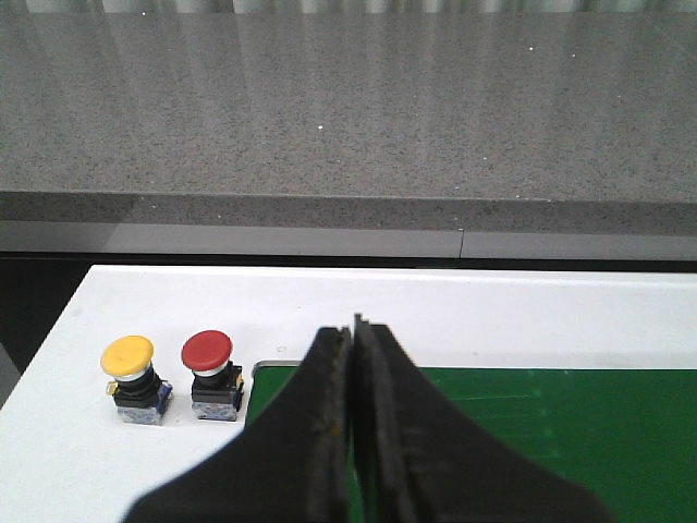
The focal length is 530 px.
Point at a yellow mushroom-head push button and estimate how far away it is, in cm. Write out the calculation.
Position in the image: (142, 394)
Endpoints: (109, 394), (157, 374)
Apparent span = √((157 - 109)² + (394 - 374)²) = 52 px
Physical span ≈ 4.0 cm
Depth = focal length × physical span / apparent span = 530 × 4.0 / 52 = 40.8 cm
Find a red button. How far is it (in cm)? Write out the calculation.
Position in the image: (207, 349)
Endpoints: (182, 350), (231, 350)
Apparent span = 231 - 182 = 49 px
Physical span ≈ 3.8 cm
Depth = focal length × physical span / apparent span = 530 × 3.8 / 49 = 41.1 cm
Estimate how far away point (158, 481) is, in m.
0.414
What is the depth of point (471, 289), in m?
0.567
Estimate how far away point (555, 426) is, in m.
0.361
